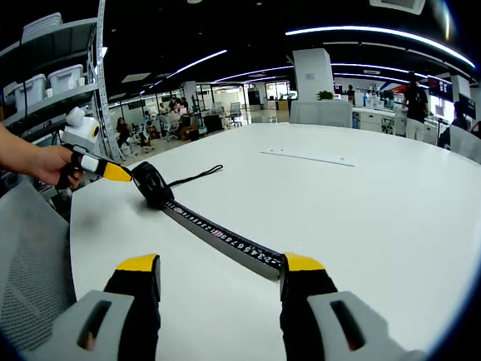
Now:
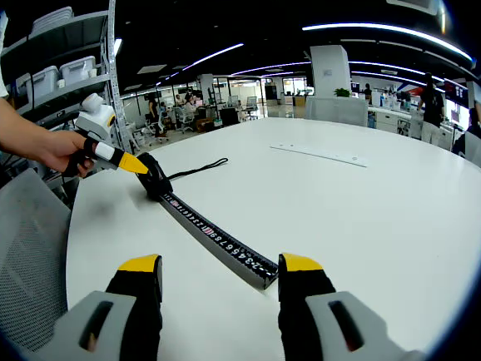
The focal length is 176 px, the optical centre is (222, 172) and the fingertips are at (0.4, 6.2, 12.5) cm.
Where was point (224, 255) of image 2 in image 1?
[236, 254]
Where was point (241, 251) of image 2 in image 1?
[252, 248]
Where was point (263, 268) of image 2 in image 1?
[275, 261]
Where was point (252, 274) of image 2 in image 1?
[266, 268]
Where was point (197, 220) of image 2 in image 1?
[205, 224]
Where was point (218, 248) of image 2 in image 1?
[229, 248]
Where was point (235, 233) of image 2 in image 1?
[242, 233]
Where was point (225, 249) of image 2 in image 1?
[237, 248]
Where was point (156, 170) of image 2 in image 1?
[158, 179]
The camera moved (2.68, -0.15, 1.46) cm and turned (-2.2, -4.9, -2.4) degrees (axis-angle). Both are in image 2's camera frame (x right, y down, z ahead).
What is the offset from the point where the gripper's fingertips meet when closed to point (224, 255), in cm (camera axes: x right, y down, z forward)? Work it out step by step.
Match in image 1: (236, 254)
Lens distortion: small
Corrected for the turn = (236, 254) rotated by (2.2, 4.9, 2.4) degrees = (248, 247)
Shift in x = 248 - 224 = 24 px
Pixels from centre = 248 - 222 = 26 px
Depth = (focal length × move right - pixels from centre × move ahead) / shift = (176 × 2.68 - 26 × 1.46) / 24 = (471.68 - 37.96) / 24 = 433.72 / 24 = 18.1 cm
Right of the camera ≈ 0.2 cm
Down from the camera ≈ 9.3 cm
Offset = (right, down, depth) - fingertips = (0.2, 9.3, 18.1) - (0.4, 6.2, 12.5) = (-0.2, 3.1, 5.6) cm
If I closed now, would that point be between the fingertips? no
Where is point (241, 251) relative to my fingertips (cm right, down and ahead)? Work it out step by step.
Match in image 1: (252, 248)
Lens distortion: small
Corrected for the turn = (252, 248) rotated by (2.2, 4.9, 2.4) degrees = (264, 243)
Shift in x = 264 - 241 = 23 px
Pixels from centre = 264 - 222 = 42 px
Depth = (focal length × move right - pixels from centre × move ahead) / shift = (176 × 2.68 - 42 × 1.46) / 23 = (471.68 - 61.32) / 23 = 410.36 / 23 = 17.8 cm
Right of the camera ≈ 2.2 cm
Down from the camera ≈ 8.7 cm
Offset = (right, down, depth) - fingertips = (2.2, 8.7, 17.8) - (0.4, 6.2, 12.5) = (1.8, 2.5, 5.3) cm
If I closed now, would that point be between the fingertips? no
